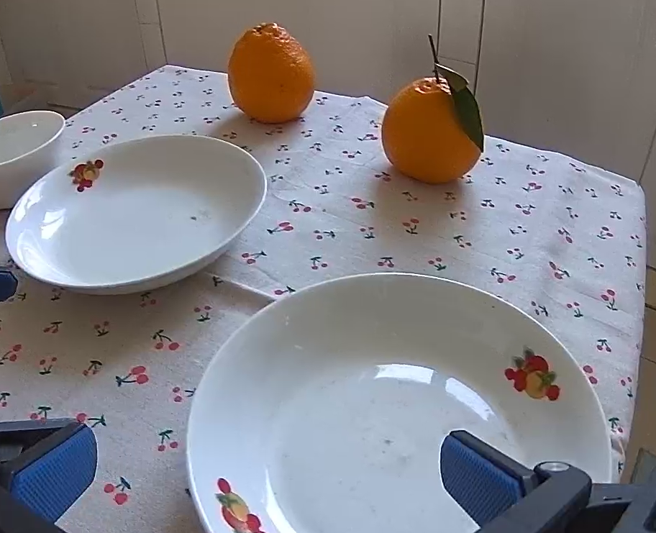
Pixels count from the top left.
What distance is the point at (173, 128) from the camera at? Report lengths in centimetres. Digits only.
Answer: 48.9
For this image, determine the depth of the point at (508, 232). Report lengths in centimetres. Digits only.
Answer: 37.5
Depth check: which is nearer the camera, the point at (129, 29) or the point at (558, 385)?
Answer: point at (558, 385)
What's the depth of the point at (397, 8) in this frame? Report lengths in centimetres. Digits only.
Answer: 99.6
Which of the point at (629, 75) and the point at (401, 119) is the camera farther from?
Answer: point at (629, 75)
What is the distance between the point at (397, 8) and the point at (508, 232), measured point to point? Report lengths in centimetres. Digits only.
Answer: 79.7
